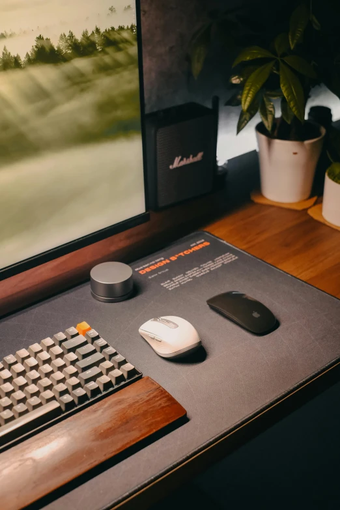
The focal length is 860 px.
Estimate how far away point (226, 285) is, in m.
1.338
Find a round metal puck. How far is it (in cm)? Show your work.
Position in the image: (111, 282)
Edges: (90, 283), (133, 281)
Size in pixels = sqrt((133 - 90)^2 + (283 - 281)^2) = 43 px
Real size ≈ 6.4 cm
Depth = focal length * real size / size in pixels = 860 * 6.4 / 43 = 128.0 cm
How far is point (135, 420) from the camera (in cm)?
109.4
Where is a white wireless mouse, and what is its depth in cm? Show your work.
Position in the image: (170, 336)
Edges: (139, 328), (200, 343)
Size in pixels = sqrt((200 - 139)^2 + (343 - 328)^2) = 63 px
Real size ≈ 8.6 cm
Depth = focal length * real size / size in pixels = 860 * 8.6 / 63 = 117.4 cm
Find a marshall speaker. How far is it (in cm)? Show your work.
Position in the image: (180, 153)
Edges: (167, 205), (192, 103)
Size in pixels = sqrt((192 - 167)^2 + (205 - 103)^2) = 105 px
Real size ≈ 18.5 cm
Depth = focal length * real size / size in pixels = 860 * 18.5 / 105 = 151.5 cm
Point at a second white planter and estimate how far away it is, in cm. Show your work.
Position in the image: (288, 167)
Edges: (277, 201), (320, 126)
Size in pixels = sqrt((320 - 277)^2 + (201 - 126)^2) = 86 px
Real size ≈ 15.6 cm
Depth = focal length * real size / size in pixels = 860 * 15.6 / 86 = 156.0 cm
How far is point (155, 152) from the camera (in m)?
1.479
